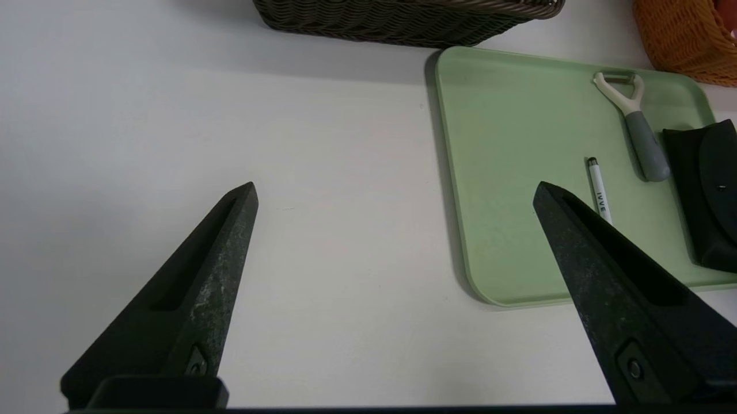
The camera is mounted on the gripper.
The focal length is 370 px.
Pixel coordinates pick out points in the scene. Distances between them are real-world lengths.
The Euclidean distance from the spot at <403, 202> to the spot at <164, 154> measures 20.1 cm.
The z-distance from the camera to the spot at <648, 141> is 40.5 cm.
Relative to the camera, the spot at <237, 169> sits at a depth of 30.4 cm.
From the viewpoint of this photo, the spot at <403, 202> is 33.2 cm away.
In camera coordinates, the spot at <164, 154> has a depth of 29.4 cm.
